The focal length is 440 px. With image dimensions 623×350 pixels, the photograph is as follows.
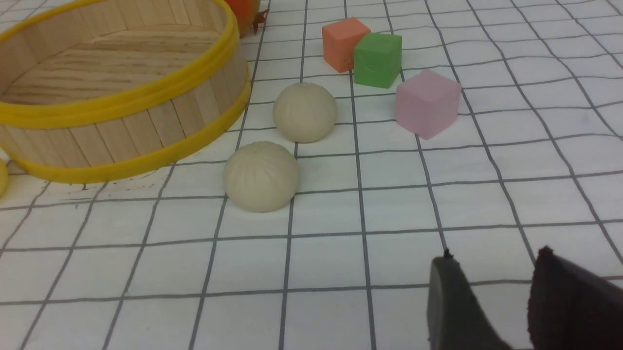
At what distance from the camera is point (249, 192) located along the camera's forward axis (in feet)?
0.947

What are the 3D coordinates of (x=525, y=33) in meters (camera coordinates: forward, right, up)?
(0.430, 0.198, 0.145)

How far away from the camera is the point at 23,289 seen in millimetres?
284

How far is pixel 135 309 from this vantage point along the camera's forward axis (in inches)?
10.13

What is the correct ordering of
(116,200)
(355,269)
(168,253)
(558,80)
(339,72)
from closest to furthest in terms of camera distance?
(355,269), (168,253), (116,200), (558,80), (339,72)

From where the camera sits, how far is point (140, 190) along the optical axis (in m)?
0.332

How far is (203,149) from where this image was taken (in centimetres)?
35.6

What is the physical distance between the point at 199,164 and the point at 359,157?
0.406ft

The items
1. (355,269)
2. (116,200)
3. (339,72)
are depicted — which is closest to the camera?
(355,269)

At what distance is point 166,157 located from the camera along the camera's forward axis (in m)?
0.344

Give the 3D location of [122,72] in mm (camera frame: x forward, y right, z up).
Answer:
(408, -182, 102)

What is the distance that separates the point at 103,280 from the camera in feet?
0.910

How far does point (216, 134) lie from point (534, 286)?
11.72 inches

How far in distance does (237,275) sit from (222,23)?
24.9 centimetres

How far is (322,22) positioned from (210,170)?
0.246m

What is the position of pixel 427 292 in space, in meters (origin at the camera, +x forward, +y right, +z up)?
(0.240, 0.058, -0.060)

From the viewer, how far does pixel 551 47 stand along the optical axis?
1.339ft

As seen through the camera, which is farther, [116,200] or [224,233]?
[116,200]

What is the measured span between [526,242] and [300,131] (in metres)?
0.173

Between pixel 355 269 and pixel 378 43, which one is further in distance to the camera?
pixel 378 43

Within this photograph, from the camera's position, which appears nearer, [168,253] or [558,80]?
[168,253]

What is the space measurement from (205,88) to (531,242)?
25.0cm

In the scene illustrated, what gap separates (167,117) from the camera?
327 millimetres
